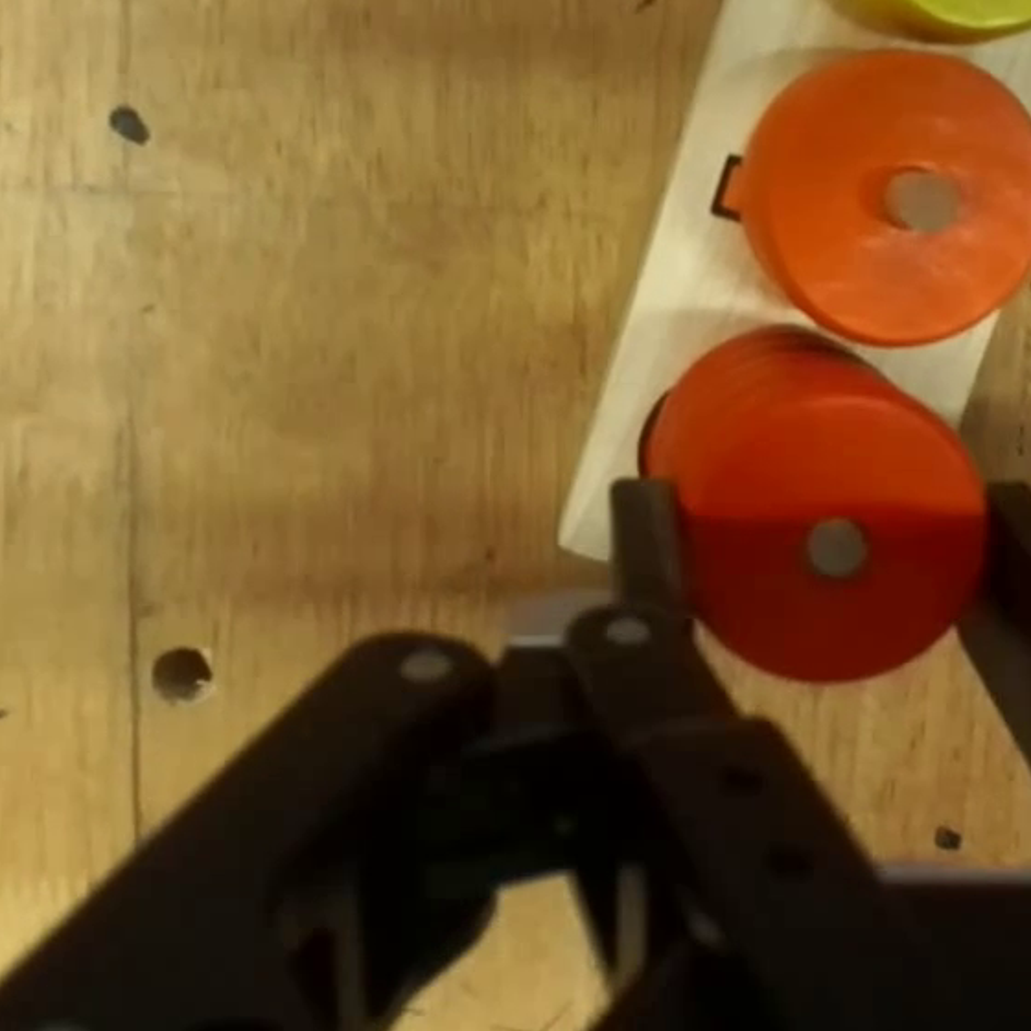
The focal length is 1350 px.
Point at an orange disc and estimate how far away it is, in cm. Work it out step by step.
Location: (893, 183)
Edge pixels: (789, 84), (1004, 299)
Size in the image = √((1004 − 789)² + (299 − 84)²) = 304 px
Real size ≈ 3.8 cm
Distance from the camera = focal length × real size ÷ size in the image = 1350 × 3.8 ÷ 304 = 16.9 cm
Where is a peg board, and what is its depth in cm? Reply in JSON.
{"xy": [704, 297], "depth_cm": 20.2}
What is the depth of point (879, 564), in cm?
15.6
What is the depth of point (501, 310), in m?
0.214
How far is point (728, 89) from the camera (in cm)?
19.5
